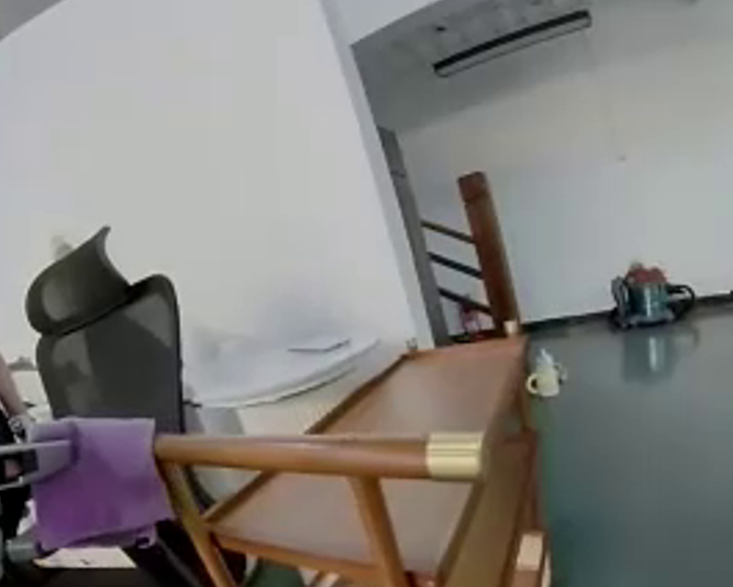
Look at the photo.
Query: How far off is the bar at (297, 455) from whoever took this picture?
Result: around 0.26 metres
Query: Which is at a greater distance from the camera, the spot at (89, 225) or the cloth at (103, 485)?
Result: the spot at (89, 225)
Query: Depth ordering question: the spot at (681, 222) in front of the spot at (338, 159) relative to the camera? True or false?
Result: false
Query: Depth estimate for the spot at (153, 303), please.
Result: around 0.76 metres
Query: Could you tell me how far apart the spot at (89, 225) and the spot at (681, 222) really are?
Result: around 3.77 metres
